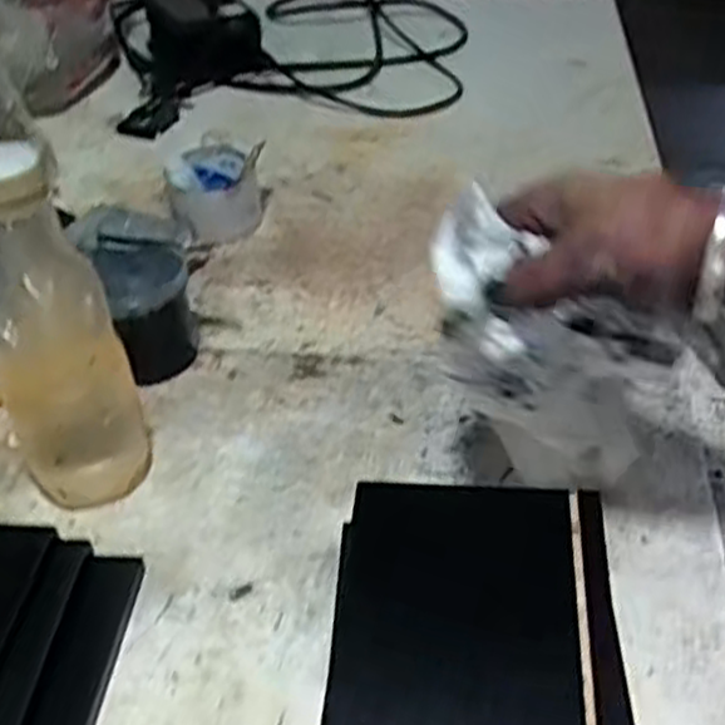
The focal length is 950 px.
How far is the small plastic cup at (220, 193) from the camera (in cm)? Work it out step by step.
Opposite edges: (215, 141), (215, 245)
Real size ≈ 10.0 cm
Size in pixels = 245 - 141 = 104 px
Distance = focal length · real size / size in pixels = 950 · 10.0 / 104 = 91.3 cm
